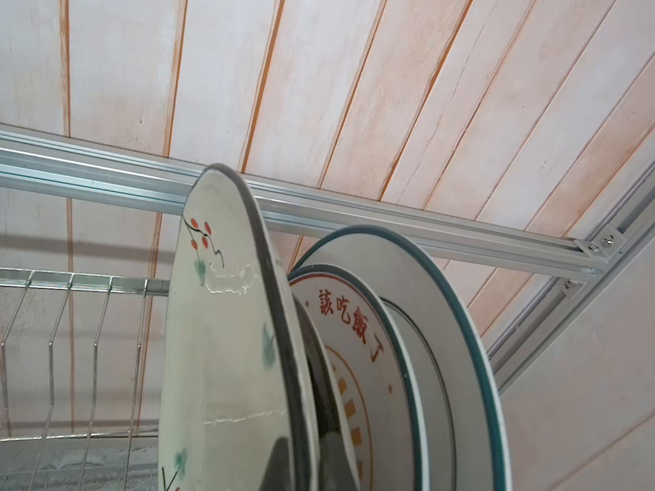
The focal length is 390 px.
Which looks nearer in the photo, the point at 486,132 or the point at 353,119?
the point at 353,119

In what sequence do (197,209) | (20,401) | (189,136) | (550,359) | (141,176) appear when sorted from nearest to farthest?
(197,209)
(141,176)
(189,136)
(20,401)
(550,359)

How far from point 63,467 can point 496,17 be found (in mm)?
638

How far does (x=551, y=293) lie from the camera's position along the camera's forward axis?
53.6 cm

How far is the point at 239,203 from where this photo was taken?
113 millimetres

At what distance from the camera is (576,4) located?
0.330m

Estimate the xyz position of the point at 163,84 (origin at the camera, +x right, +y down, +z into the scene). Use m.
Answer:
(-0.131, -0.120, 0.301)

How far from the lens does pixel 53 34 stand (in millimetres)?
267

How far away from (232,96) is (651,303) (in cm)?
50.4

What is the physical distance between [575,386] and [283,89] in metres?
0.511

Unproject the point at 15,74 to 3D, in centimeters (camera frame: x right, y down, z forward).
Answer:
(-23.3, -11.9, 27.6)

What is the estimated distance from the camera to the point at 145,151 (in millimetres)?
327

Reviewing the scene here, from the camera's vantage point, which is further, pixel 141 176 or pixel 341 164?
pixel 341 164

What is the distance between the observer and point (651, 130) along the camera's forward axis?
0.422 m

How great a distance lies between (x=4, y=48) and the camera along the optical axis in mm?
265

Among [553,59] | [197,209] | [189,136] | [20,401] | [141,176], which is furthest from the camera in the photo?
[20,401]

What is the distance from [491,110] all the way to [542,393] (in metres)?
0.397

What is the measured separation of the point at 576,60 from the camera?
0.359 m

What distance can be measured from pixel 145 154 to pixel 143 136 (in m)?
0.015

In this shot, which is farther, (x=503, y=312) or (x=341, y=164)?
(x=503, y=312)

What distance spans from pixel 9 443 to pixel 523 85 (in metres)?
0.679

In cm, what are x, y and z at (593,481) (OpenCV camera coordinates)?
(32.2, 26.7, 49.7)

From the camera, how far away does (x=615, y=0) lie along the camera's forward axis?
334 millimetres
